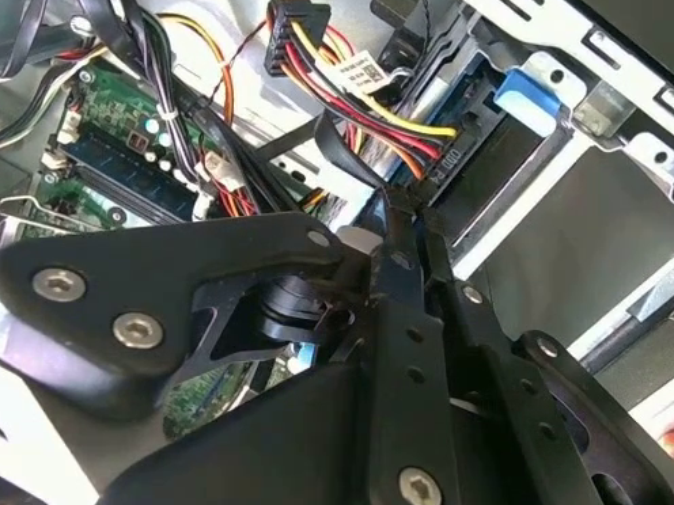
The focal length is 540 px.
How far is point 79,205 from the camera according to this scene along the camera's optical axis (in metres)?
0.34

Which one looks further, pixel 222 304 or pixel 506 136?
pixel 506 136

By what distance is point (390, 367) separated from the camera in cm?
8.0

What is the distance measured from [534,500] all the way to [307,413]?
0.106 feet

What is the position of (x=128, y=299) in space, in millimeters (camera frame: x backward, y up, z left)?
(-75, -6, 28)

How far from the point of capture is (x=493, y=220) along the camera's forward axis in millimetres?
156

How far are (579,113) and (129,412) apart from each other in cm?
13.1

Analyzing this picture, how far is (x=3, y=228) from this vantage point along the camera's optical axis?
0.33 metres

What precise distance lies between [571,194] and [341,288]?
18.9 centimetres

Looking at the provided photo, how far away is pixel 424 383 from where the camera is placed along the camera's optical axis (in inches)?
3.14

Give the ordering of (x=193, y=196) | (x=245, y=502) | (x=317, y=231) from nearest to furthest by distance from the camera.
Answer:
(x=245, y=502), (x=317, y=231), (x=193, y=196)

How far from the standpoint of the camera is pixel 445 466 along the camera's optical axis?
67mm

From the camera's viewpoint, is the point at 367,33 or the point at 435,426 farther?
the point at 367,33

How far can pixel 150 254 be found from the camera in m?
0.09

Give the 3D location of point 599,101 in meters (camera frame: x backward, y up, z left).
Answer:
(-0.142, 0.041, -0.071)

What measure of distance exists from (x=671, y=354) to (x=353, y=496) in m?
0.12

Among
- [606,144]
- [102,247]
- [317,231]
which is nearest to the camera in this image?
[102,247]

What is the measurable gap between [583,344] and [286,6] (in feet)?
0.43

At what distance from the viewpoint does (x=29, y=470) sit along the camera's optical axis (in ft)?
0.24

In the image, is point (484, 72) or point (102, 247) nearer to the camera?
point (102, 247)

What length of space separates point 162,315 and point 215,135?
0.620 feet

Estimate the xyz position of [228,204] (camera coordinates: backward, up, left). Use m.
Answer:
(-0.273, 0.024, 0.054)

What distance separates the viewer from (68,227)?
33.5 cm
